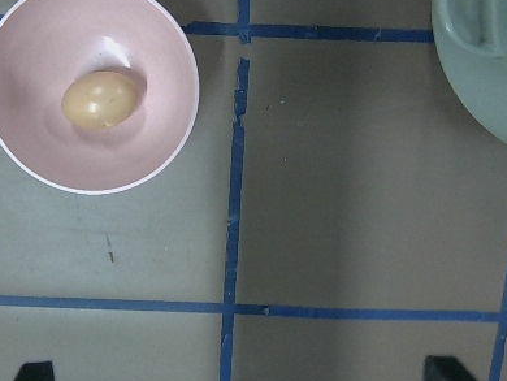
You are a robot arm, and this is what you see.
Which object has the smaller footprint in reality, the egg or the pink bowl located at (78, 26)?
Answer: the egg
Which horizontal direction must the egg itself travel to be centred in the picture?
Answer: right
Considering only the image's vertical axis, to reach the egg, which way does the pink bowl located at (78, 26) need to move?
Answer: down
